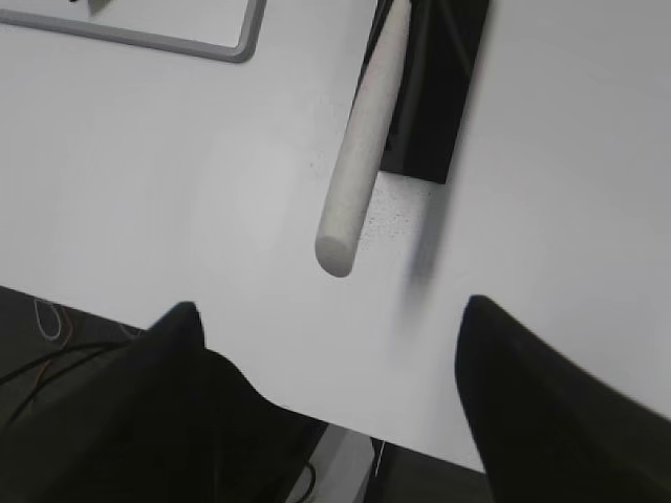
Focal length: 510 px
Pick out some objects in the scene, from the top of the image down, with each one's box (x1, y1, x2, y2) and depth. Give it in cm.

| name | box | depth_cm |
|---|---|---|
| white cylindrical rod | [316, 0, 411, 278] | 22.5 |
| gray-framed white board | [0, 0, 266, 63] | 39.1 |

